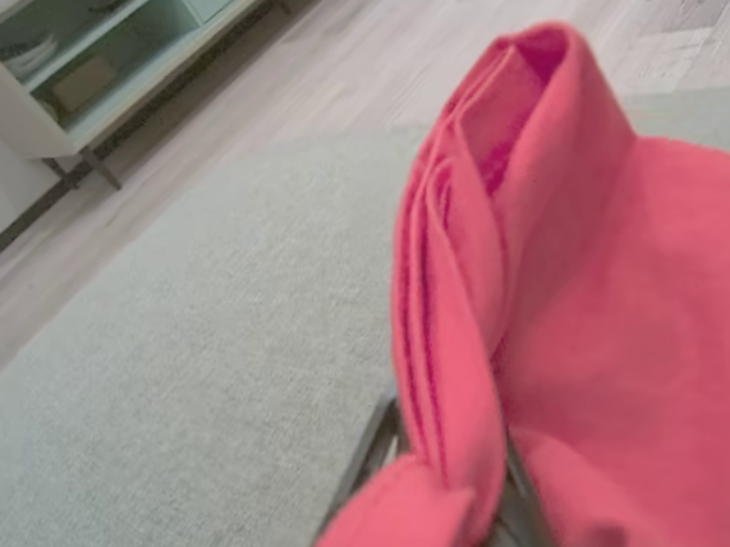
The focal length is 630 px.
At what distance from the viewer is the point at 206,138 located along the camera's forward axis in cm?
183.9

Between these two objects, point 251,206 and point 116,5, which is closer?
point 251,206

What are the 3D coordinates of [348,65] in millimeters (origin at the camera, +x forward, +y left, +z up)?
(1681, 38, 526)

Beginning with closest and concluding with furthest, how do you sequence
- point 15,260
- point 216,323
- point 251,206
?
point 216,323 → point 251,206 → point 15,260

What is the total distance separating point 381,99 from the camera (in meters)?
1.43

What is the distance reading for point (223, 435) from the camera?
24.1cm

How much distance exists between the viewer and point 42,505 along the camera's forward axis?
0.899 ft

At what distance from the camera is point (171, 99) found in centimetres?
234.2

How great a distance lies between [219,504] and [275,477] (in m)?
0.02

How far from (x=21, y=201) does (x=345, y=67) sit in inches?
43.89

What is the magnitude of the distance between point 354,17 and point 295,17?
41.3 centimetres

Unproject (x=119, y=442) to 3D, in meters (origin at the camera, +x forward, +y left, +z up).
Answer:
(0.276, 0.106, -0.074)

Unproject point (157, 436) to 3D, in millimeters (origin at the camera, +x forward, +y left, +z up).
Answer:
(265, 86, -68)

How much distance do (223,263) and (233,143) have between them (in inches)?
54.79

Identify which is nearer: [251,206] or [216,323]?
[216,323]

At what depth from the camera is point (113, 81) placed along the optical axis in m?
1.99

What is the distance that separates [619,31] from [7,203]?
1794 mm

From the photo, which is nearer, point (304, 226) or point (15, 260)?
point (304, 226)

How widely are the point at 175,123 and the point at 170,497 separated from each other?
79.12 inches

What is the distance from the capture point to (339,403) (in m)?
0.22

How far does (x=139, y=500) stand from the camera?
0.24m

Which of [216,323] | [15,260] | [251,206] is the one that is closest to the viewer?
[216,323]

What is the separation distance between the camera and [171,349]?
12.33 inches
